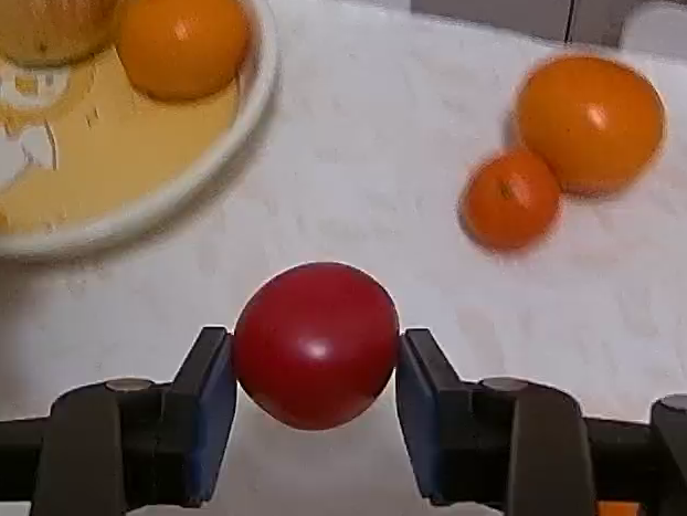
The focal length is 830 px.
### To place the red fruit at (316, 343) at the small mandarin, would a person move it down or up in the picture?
up

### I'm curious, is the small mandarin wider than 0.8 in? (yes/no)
yes

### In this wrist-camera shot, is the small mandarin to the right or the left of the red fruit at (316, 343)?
right

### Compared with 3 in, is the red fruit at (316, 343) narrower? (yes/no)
yes

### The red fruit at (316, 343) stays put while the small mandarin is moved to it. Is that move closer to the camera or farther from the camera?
closer

